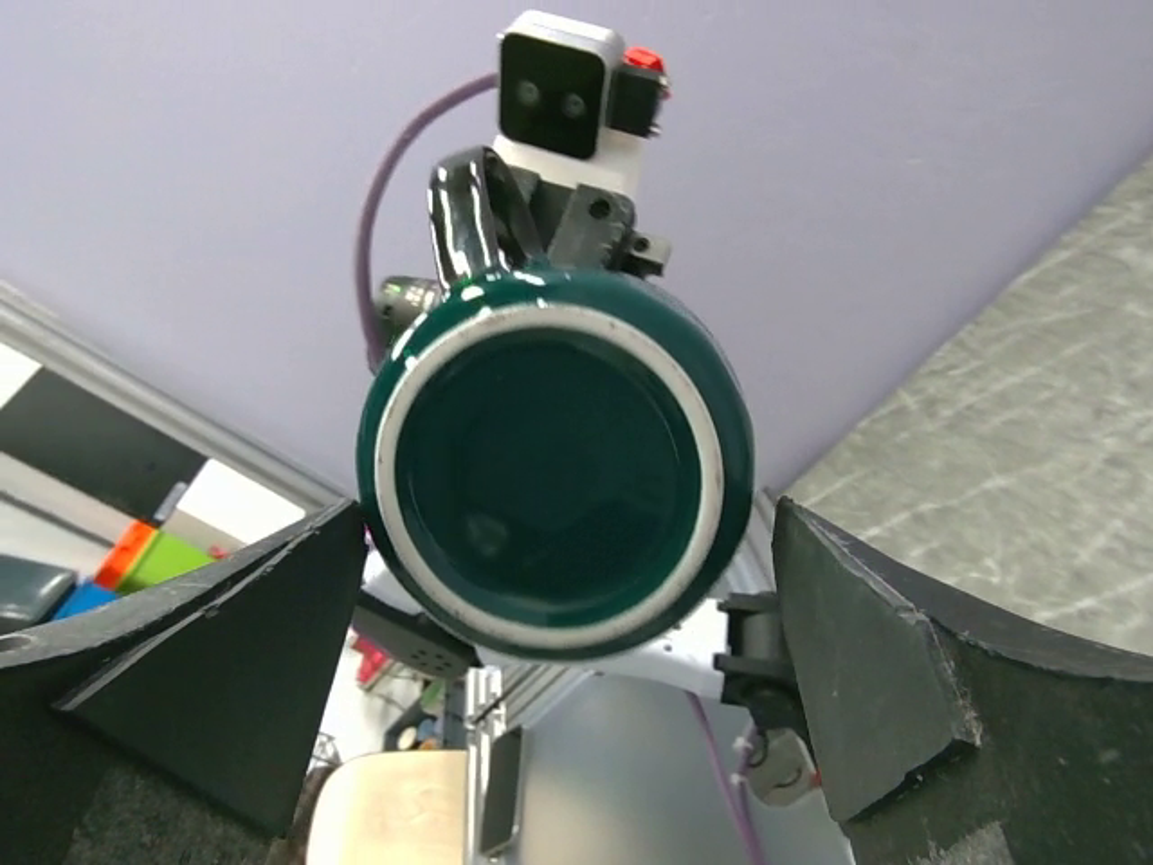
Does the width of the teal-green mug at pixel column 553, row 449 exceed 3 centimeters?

yep

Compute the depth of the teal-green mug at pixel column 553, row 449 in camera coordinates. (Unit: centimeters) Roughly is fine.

14 centimeters

